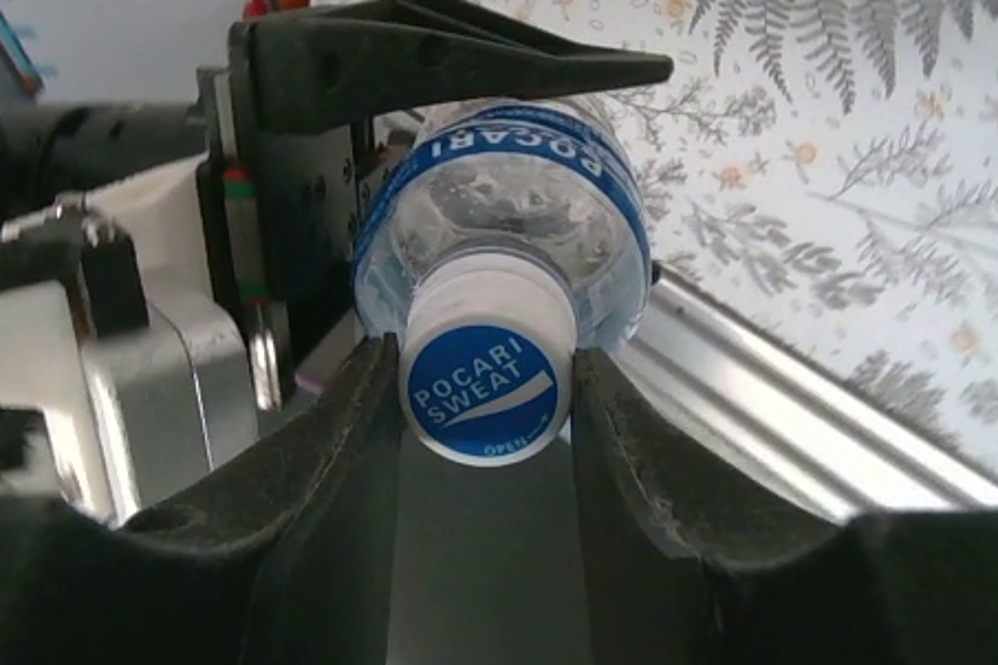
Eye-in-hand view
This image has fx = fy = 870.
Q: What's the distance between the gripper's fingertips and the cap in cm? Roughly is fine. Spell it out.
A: Two centimetres.
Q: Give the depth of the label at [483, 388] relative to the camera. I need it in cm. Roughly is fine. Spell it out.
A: Fourteen centimetres.
